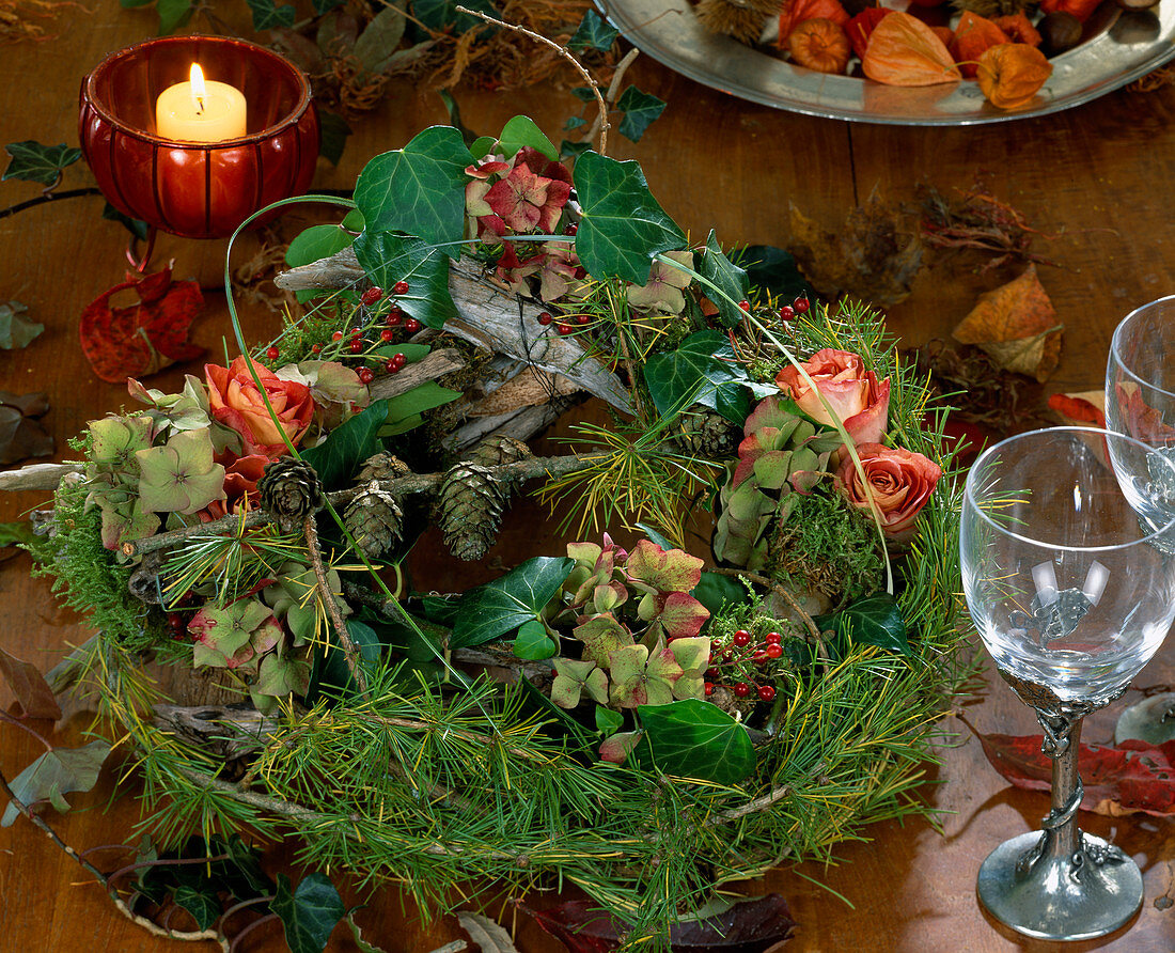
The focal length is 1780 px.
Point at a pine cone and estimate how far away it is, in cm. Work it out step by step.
Pixel: (469, 509)
Edge pixels: (468, 558), (471, 463)
Span in the image = √((471 - 468)² + (558 - 463)²) = 95 px
Real span ≈ 4.0 cm
Depth = focal length · real span / span in the image = 1780 · 4.0 / 95 = 74.9 cm
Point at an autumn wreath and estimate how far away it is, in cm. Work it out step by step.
Pixel: (564, 639)
Edge pixels: (43, 541), (952, 568)
Span in the image = √((952 - 43)² + (568 - 541)²) = 909 px
Real span ≈ 37.8 cm
Depth = focal length · real span / span in the image = 1780 · 37.8 / 909 = 74.0 cm
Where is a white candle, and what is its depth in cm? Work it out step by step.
Pixel: (200, 110)
Edge pixels: (155, 110), (246, 110)
Span in the image = 246 - 155 = 91 px
Real span ≈ 4.8 cm
Depth = focal length · real span / span in the image = 1780 · 4.8 / 91 = 93.9 cm
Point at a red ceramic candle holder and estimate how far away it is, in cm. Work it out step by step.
Pixel: (197, 166)
Edge pixels: (79, 130), (316, 140)
Span in the image = √((316 - 79)² + (140 - 130)²) = 237 px
Real span ≈ 12.1 cm
Depth = focal length · real span / span in the image = 1780 · 12.1 / 237 = 90.9 cm
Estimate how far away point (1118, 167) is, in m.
1.059
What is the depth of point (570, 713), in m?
0.723
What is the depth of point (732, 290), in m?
0.777
